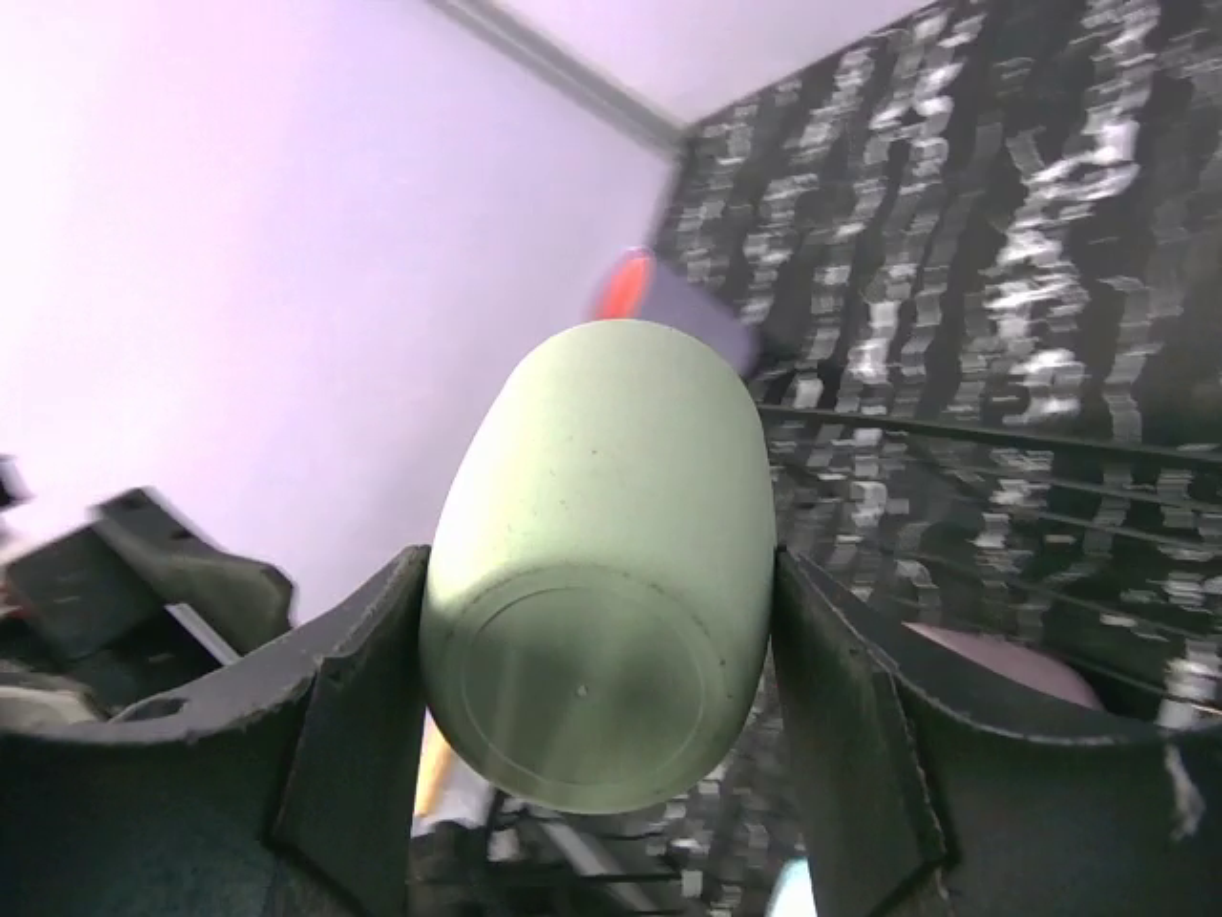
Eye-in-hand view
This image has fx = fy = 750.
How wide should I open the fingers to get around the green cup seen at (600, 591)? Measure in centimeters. 5.6 cm
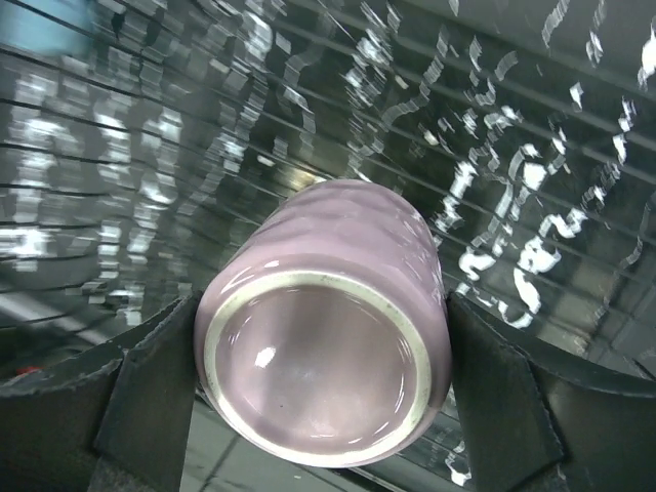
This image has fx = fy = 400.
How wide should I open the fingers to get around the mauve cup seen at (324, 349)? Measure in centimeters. 7.5 cm
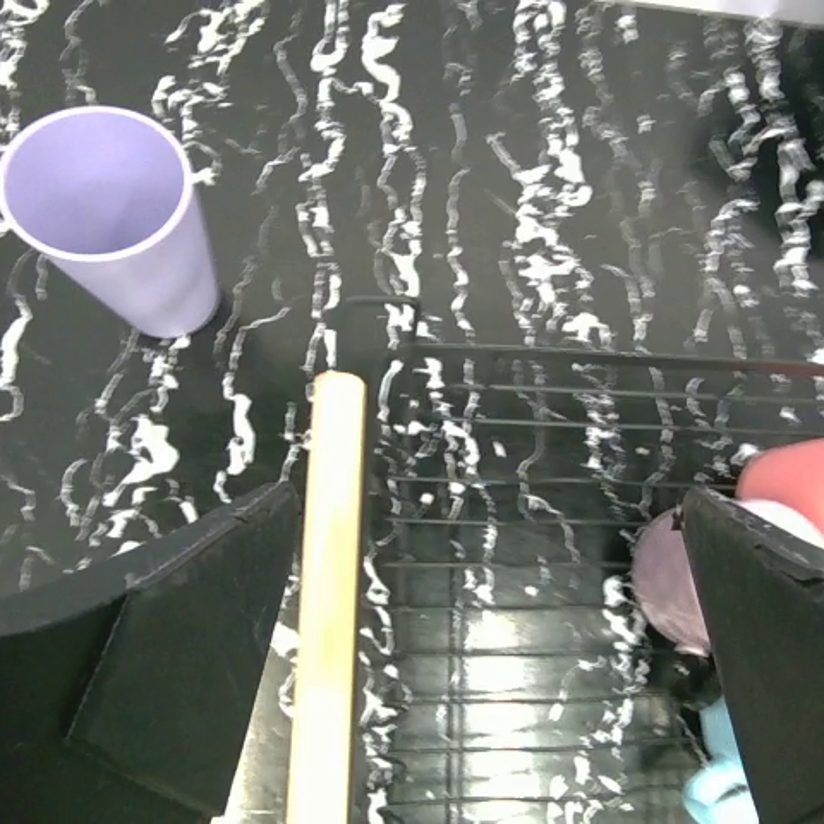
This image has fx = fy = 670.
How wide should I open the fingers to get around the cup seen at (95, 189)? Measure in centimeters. 8.6 cm
